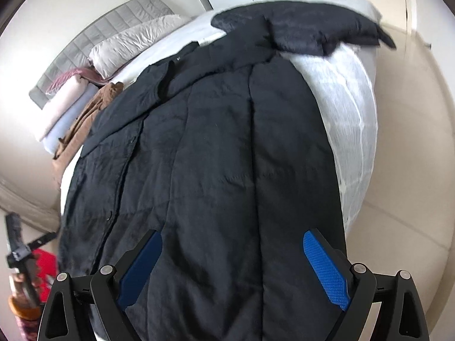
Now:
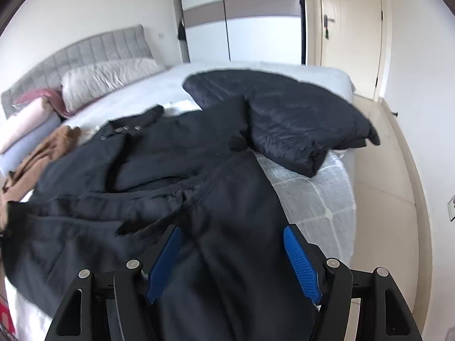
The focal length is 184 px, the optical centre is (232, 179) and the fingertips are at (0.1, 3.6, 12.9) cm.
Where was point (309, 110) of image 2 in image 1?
[316, 14]
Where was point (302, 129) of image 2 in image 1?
[311, 26]
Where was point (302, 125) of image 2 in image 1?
[311, 23]
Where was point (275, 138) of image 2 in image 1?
[291, 36]
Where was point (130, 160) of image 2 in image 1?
[177, 76]
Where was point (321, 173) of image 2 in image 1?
[333, 55]
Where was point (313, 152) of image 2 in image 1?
[322, 39]
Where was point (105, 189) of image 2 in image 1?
[159, 98]
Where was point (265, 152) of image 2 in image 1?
[286, 48]
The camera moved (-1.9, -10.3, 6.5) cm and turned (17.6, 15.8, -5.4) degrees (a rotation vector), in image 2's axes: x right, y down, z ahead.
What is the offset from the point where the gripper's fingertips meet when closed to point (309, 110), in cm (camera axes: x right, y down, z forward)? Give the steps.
Same point in image 1: (316, 14)
Lens distortion: too large to triangulate
Depth ~ 28.3 cm
Right of the camera ~ 13.3 cm
Down from the camera ~ -11.9 cm
Offset = (right, down, depth) - fingertips = (13.3, -11.9, 28.3) - (0.1, 3.6, 12.9) = (13.2, -15.5, 15.4) cm
Between the fingers? no
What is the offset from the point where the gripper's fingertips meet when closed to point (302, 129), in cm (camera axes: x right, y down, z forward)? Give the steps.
Same point in image 1: (311, 26)
Lens distortion: too large to triangulate
Depth ~ 25.6 cm
Right of the camera ~ 10.6 cm
Down from the camera ~ -7.4 cm
Offset = (right, down, depth) - fingertips = (10.6, -7.4, 25.6) - (0.1, 3.6, 12.9) = (10.5, -11.0, 12.7) cm
Between the fingers? no
